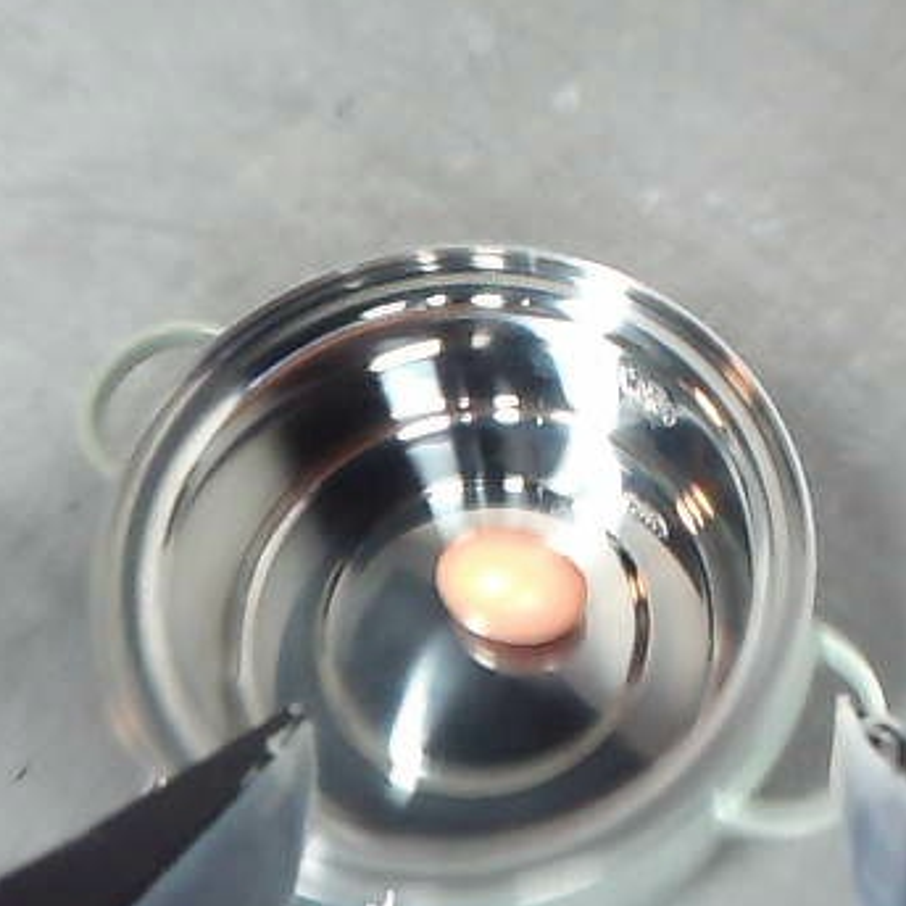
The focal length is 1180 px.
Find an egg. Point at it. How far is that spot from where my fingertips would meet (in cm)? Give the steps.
Where the fingertips would meet: at (594, 738), depth ≈ 13.4 cm
Egg: at (512, 588), depth ≈ 43.3 cm
Ahead = object depth - fingertip depth = 43.3 - 13.4 = 29.9 cm
Right of the fingertips ≈ -3.0 cm
Down from the fingertips ≈ 0.3 cm
Total distance = sqrt(ahead^2 + right^2 + down^2) = sqrt(29.9^2 + (-3.0)^2 + 0.3^2) = 30.1 cm
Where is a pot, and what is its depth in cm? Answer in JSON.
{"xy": [364, 659], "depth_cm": 45.2}
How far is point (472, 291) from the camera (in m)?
0.41
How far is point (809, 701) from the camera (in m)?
0.49
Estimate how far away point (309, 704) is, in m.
0.44
